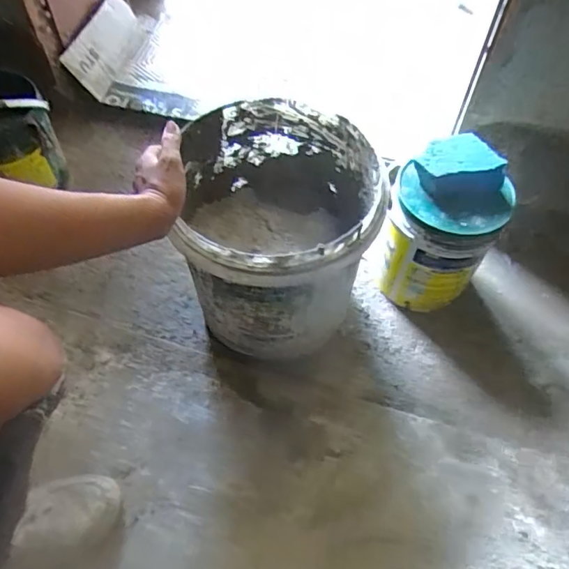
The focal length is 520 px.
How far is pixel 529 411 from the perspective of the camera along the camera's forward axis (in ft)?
2.625

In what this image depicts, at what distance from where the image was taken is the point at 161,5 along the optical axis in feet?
4.062

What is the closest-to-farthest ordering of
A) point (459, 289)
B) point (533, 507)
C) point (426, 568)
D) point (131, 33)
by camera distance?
point (426, 568) < point (533, 507) < point (459, 289) < point (131, 33)

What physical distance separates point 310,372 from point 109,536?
359 millimetres

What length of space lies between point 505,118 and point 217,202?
1.545ft

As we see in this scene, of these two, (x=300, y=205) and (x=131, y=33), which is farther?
(x=131, y=33)

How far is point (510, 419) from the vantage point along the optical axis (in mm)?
789

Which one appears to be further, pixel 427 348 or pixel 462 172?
pixel 427 348

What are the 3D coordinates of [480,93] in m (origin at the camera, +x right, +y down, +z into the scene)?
(0.309, -0.300, 0.818)

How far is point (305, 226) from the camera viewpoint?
0.796 metres

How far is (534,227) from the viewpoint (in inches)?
37.46

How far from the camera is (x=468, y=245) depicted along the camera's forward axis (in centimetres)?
72.9

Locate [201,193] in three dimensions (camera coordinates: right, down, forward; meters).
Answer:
(-0.124, -0.137, 0.781)

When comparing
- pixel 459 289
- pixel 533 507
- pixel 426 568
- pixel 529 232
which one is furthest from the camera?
pixel 529 232

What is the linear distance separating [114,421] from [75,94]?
2.208 ft

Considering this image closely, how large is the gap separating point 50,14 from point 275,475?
903mm

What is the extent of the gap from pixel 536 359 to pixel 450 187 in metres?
0.337

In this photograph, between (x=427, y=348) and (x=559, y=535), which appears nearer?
(x=559, y=535)

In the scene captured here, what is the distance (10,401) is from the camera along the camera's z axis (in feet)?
1.205

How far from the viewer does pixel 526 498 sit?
715 millimetres

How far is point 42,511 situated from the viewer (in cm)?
65.0

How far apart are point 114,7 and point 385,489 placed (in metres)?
1.071

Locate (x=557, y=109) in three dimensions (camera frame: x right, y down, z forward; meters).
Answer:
(0.408, -0.262, 0.776)
